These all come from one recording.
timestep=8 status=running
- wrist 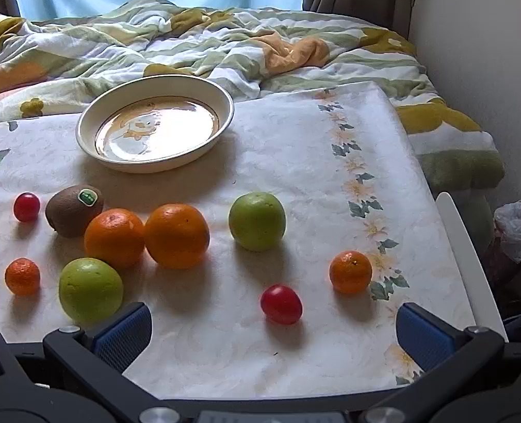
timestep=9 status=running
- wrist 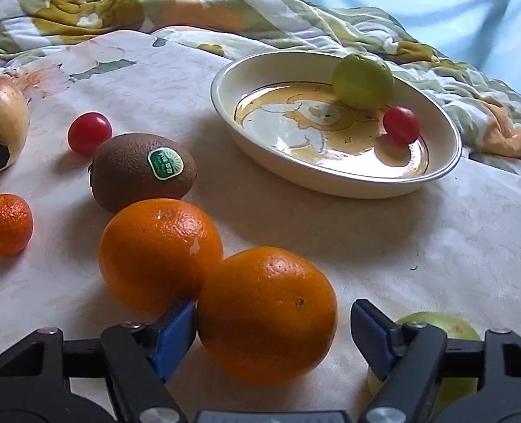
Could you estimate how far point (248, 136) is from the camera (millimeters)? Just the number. 226
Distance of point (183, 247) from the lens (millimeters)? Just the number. 157
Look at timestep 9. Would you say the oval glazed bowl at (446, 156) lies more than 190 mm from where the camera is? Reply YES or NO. YES.
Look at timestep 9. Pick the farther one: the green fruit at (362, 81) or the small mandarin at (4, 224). green fruit
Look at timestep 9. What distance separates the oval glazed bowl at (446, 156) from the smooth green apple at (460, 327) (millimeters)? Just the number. 168
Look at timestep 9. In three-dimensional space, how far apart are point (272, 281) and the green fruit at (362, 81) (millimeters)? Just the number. 237
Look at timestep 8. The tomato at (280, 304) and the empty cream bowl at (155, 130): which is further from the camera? empty cream bowl
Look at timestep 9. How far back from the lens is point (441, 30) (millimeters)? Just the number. 1235
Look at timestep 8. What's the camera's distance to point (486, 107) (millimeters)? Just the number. 905
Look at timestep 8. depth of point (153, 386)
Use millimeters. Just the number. 259
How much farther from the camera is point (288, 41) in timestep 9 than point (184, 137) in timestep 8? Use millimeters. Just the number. 421
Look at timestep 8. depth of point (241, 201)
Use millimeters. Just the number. 336
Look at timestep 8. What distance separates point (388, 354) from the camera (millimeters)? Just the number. 278
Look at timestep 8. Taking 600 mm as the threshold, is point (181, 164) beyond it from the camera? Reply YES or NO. NO.
